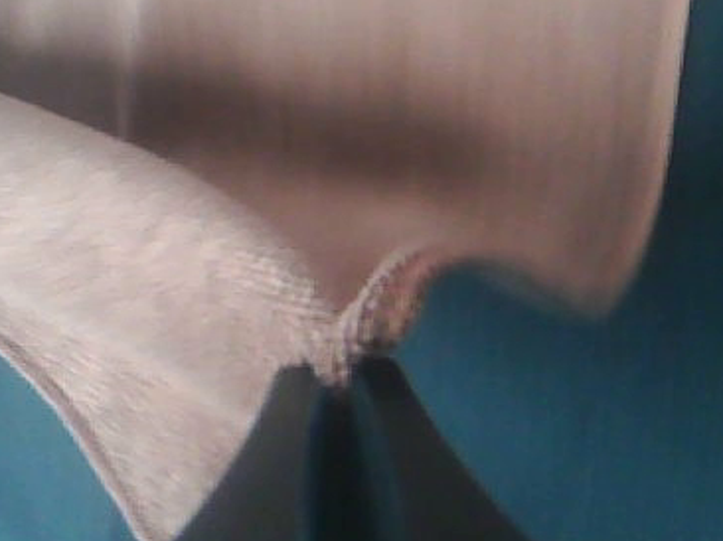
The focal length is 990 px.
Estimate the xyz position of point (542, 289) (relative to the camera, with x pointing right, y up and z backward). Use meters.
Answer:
(0.042, -0.004, -0.234)

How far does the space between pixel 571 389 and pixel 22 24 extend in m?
0.199

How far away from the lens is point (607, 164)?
220 mm

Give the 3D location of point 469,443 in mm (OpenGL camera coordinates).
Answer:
(27, -43, -255)

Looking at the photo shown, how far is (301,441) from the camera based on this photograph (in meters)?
0.097

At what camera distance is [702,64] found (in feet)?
0.677

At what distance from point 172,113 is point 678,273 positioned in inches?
5.67

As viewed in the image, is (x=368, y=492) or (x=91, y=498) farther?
(x=91, y=498)

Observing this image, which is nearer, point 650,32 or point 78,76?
point 650,32

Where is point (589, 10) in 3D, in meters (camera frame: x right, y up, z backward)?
(0.050, 0.057, -0.214)

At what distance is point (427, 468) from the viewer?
0.304 feet

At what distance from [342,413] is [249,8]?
0.580ft

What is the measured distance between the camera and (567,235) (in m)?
0.228

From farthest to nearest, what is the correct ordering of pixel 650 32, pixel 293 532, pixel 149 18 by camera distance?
1. pixel 149 18
2. pixel 650 32
3. pixel 293 532

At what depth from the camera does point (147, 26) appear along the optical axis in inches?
10.94

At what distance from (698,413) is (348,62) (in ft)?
0.380

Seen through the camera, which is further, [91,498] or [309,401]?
[91,498]

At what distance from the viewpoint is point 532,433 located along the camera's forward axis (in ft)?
0.804

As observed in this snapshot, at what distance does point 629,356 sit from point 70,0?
0.622 ft

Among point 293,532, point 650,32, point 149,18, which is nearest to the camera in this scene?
point 293,532

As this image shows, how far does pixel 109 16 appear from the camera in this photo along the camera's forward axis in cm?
28.4

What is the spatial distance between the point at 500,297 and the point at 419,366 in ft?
0.100

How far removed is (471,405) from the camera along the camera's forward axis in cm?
25.2
